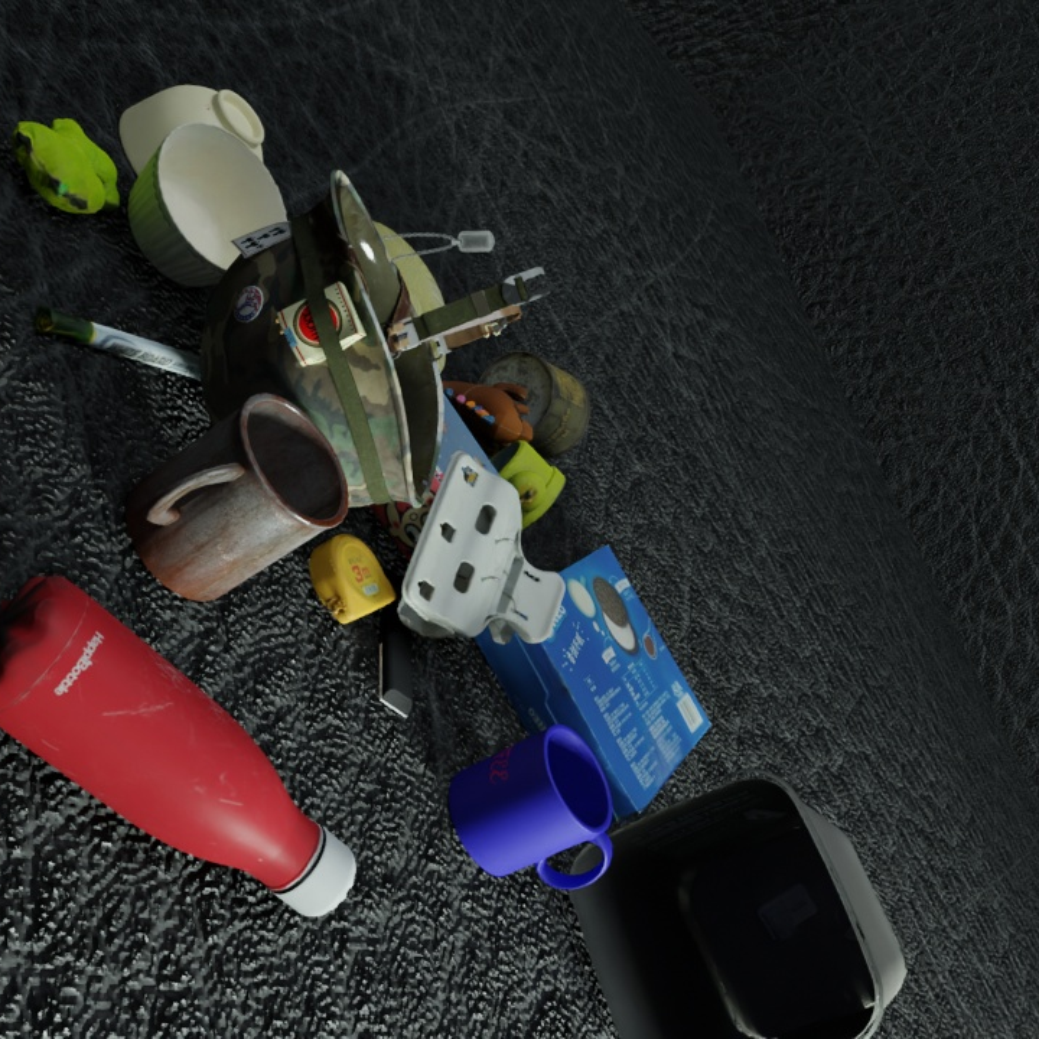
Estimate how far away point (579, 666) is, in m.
1.116
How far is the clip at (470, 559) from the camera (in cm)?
98.1
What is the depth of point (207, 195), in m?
0.921
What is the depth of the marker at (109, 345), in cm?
86.4
